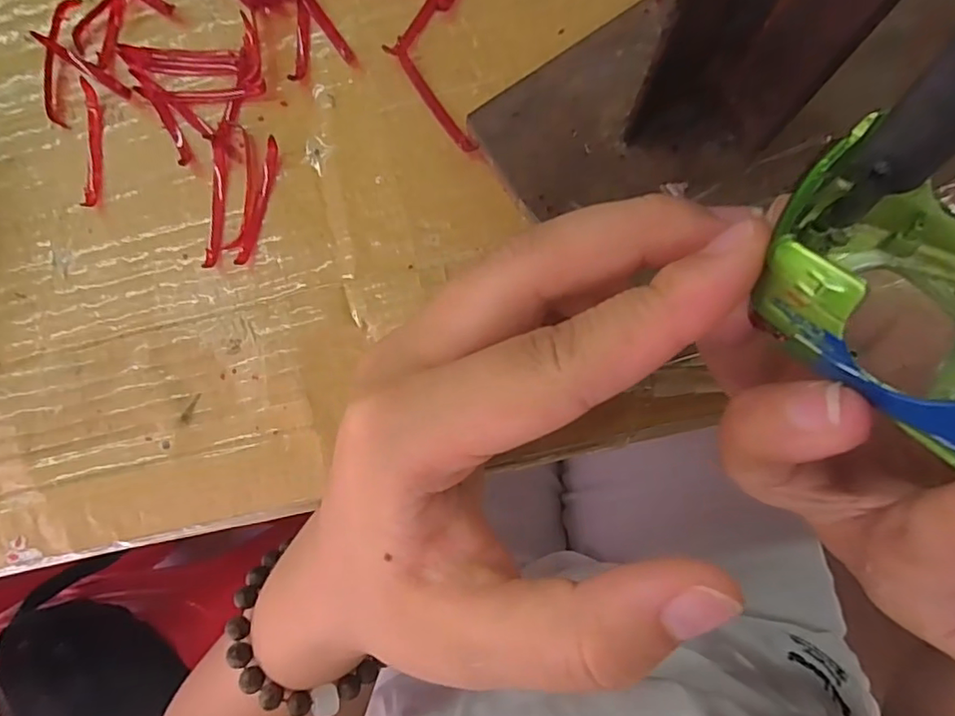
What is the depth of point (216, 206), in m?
0.193
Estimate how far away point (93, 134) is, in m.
0.197
